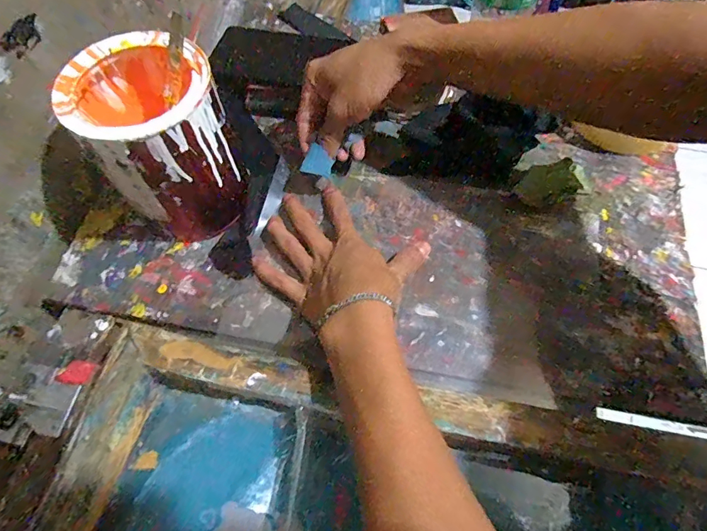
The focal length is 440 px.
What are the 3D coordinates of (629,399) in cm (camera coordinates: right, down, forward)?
(21.1, 10.3, 33.3)

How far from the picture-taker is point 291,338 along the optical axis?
0.35 meters

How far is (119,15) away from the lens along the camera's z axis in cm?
42.0

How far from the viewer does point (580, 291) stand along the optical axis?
1.226 ft

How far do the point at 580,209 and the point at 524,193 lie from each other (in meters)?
0.05

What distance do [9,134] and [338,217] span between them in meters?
0.27

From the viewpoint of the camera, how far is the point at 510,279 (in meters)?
0.38

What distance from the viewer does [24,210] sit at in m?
0.36

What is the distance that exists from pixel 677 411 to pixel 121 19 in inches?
23.32

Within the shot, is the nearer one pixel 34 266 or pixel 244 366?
pixel 244 366

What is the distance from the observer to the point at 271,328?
0.36 metres

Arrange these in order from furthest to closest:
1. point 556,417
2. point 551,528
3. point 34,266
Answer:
point 34,266
point 551,528
point 556,417

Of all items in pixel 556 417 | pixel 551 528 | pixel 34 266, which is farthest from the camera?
pixel 34 266

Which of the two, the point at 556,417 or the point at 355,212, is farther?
the point at 355,212

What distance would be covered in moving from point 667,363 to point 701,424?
1.85 inches

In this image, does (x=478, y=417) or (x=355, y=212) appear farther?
(x=355, y=212)

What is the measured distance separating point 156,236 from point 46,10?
0.20m

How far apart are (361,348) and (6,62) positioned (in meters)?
0.34

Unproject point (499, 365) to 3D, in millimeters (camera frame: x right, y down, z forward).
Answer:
(116, 80, 347)

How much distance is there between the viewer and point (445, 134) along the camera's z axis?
17.21 inches

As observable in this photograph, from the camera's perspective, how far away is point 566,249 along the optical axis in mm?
390

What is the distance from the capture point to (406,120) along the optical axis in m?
0.46

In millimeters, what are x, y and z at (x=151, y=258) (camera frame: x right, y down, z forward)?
(-183, -7, 396)
